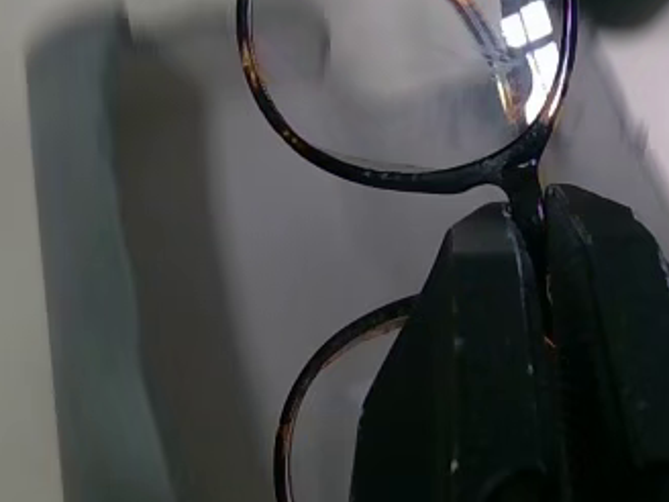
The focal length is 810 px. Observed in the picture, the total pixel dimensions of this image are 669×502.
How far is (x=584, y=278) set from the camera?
0.071 meters

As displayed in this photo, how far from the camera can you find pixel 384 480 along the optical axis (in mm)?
62

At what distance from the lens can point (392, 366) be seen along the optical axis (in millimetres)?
69

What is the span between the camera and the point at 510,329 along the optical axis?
6.7cm

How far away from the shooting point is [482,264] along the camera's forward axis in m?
0.075

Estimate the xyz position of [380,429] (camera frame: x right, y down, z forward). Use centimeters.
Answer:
(0.4, 1.4, 6.5)

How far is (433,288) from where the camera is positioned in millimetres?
74

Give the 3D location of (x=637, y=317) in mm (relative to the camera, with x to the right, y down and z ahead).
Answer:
(26, 6, 67)

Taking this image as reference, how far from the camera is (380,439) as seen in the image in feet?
0.210

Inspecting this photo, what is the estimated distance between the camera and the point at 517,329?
0.219 ft

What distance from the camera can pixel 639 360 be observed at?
6.3 cm
